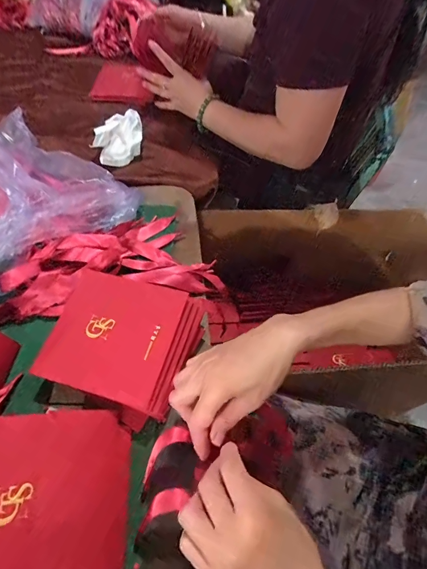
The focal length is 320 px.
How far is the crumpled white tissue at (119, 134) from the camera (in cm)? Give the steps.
Edge pixels: (117, 113), (117, 167)
Actual span ≈ 10.4 cm
Span in pixels = 167 - 113 = 54 px
Depth = focal length · actual span / span in pixels = 320 · 10.4 / 54 = 61.6 cm
